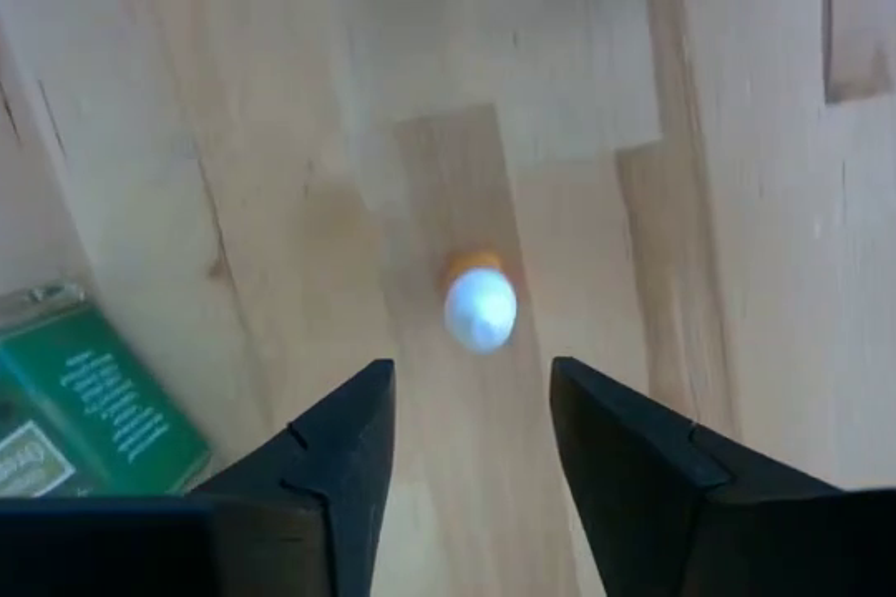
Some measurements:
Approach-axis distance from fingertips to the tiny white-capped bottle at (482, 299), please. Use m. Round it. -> Approximately 0.02 m.
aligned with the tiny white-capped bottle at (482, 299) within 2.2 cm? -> Yes
